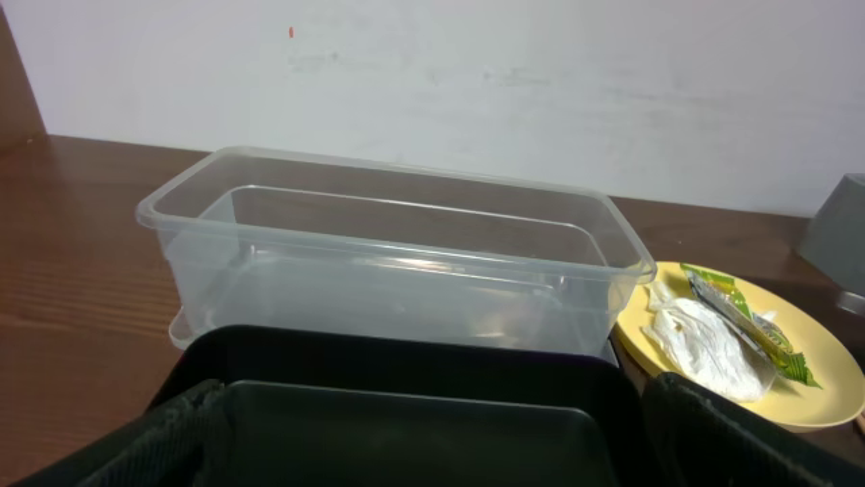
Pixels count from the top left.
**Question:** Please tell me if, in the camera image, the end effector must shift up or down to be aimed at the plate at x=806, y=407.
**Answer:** Down

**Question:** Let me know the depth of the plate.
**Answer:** 0.311 m

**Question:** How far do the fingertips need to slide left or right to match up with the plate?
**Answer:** Right 0.266 m

